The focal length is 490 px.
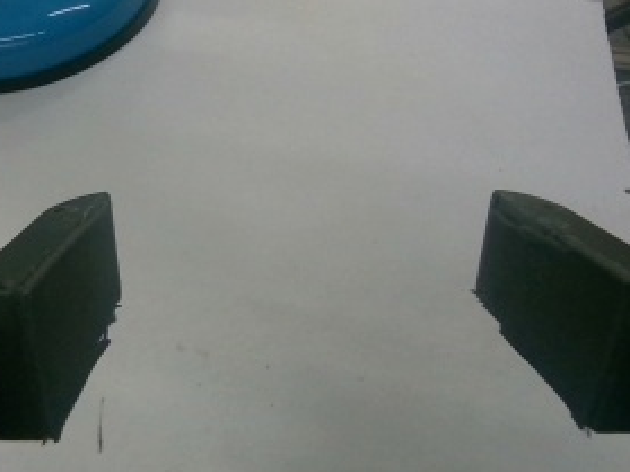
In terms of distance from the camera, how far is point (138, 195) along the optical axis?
0.181m

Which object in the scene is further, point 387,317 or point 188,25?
point 188,25

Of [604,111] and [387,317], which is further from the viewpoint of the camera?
[604,111]

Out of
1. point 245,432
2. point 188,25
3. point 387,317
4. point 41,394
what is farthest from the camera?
point 188,25

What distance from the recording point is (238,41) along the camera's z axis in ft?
0.752

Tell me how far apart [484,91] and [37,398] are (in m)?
0.205

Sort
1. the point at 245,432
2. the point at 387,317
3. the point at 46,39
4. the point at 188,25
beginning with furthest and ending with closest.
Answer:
the point at 188,25, the point at 46,39, the point at 387,317, the point at 245,432

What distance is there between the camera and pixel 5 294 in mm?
62

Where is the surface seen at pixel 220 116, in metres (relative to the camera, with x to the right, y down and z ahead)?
(-0.040, -0.051, 0.204)

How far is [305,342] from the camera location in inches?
6.08

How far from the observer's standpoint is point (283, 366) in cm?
15.0

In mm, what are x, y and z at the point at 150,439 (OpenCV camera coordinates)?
(-47, 58, 137)

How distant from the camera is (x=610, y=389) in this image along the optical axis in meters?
0.077

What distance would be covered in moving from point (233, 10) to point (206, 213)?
12.4cm

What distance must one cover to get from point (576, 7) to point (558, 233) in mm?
216

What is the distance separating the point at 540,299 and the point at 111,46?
0.703 ft

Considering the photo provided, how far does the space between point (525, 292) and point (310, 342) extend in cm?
7.8

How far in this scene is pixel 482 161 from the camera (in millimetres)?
196

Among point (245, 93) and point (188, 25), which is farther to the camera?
point (188, 25)

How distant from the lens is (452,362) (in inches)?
6.04

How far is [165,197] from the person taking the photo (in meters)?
0.181

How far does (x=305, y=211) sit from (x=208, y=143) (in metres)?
0.051

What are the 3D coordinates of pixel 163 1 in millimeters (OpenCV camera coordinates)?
(-79, -122, 245)
